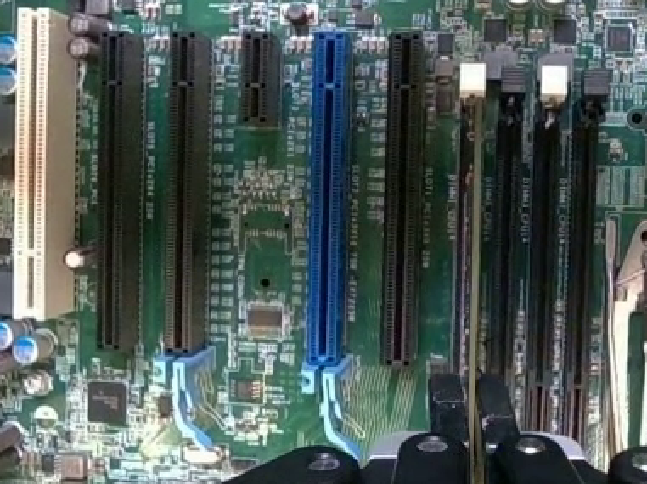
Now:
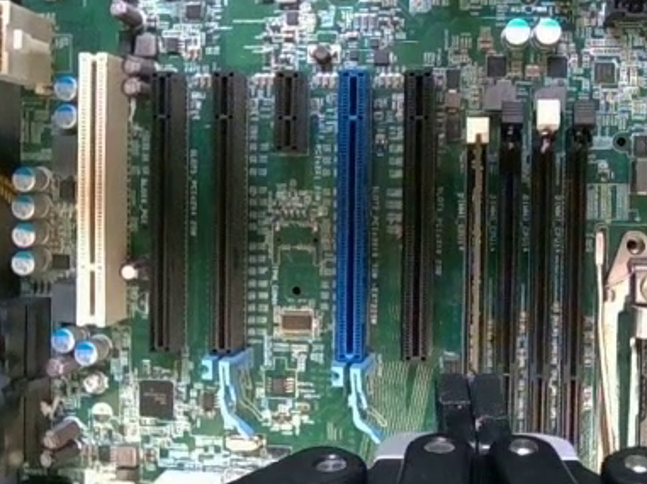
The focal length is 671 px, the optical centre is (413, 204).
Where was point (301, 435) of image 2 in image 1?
[268, 446]
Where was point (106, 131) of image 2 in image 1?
[47, 98]
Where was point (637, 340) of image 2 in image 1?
out of view
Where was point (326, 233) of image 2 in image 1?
[299, 218]
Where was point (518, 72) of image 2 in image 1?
[520, 36]
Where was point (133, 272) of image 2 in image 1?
[78, 259]
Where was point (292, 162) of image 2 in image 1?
[262, 136]
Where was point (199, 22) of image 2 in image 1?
out of view
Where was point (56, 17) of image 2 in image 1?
out of view
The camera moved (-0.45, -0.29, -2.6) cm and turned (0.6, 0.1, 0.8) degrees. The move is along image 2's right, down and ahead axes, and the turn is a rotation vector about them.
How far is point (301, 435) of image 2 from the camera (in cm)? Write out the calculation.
In image 1: (268, 446)
Lens distortion: small
Corrected for the turn = (268, 446) rotated by (-0.6, -0.1, -0.8) degrees = (270, 456)
Parallax in x = 270 - 301 = -31 px
Pixels from centre = 270 - 413 = -143 px
Depth = (focal length * move right - pixels from centre * move ahead) / parallax = (671 * (-0.45) - (-143) * (-2.6)) / (-31) = (-301.95 - 371.8) / (-31) = -673.75 / (-31) = 21.7 cm
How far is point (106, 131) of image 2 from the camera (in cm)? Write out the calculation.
In image 1: (47, 98)
Lens distortion: small
Corrected for the turn = (47, 98) rotated by (-0.6, -0.1, -0.8) degrees = (45, 110)
Parallax in x = 45 - 106 = -61 px
Pixels from centre = 45 - 413 = -368 px
Depth = (focal length * move right - pixels from centre * move ahead) / parallax = (671 * (-0.45) - (-368) * (-2.6)) / (-61) = (-301.95 - 956.8) / (-61) = -1258.75 / (-61) = 20.6 cm
